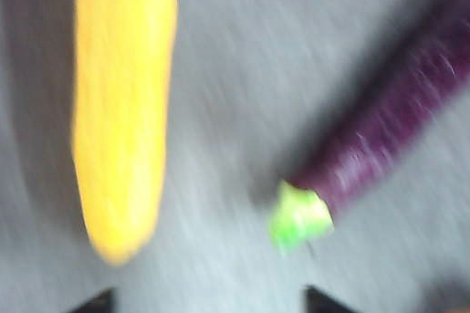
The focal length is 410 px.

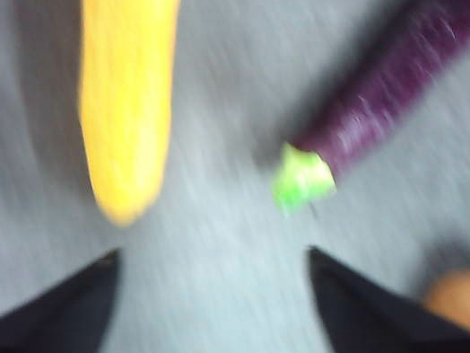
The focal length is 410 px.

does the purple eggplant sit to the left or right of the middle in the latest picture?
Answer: right
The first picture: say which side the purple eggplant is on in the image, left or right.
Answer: right
